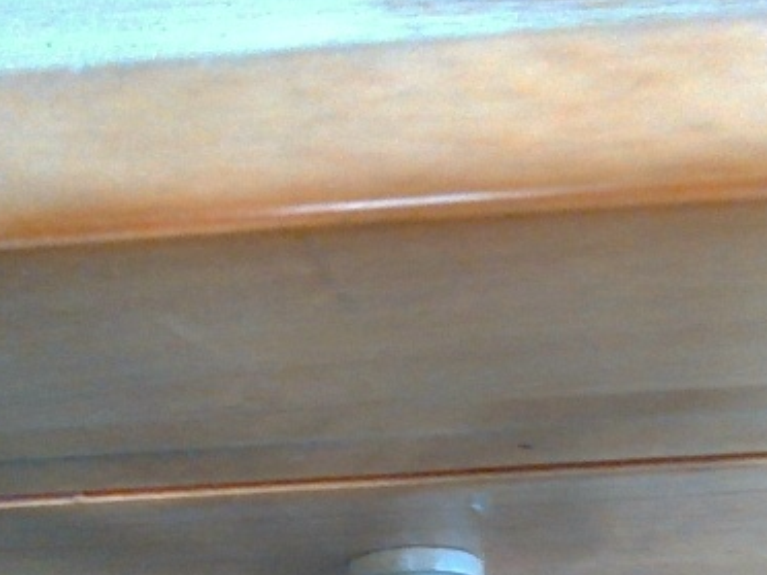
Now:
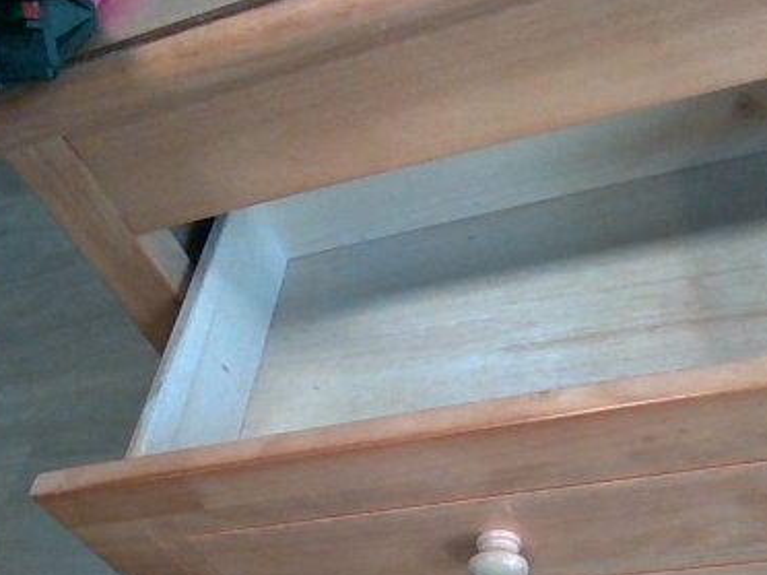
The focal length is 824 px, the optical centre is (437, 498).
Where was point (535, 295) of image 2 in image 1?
out of view
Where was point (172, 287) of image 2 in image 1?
out of view
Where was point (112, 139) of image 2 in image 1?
out of view
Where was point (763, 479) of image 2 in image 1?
out of view
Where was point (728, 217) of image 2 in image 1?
out of view
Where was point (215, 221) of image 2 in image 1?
out of view
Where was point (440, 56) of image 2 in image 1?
out of view
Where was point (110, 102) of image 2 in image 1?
out of view
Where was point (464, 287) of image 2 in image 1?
out of view
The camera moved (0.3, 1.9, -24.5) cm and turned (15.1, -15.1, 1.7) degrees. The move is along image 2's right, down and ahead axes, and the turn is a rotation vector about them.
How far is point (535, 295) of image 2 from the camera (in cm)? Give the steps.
In image 1: out of view, so can't triangulate
Depth ≈ 48.2 cm
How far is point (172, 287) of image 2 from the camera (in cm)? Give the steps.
In image 1: out of view, so can't triangulate
Depth ≈ 46.8 cm
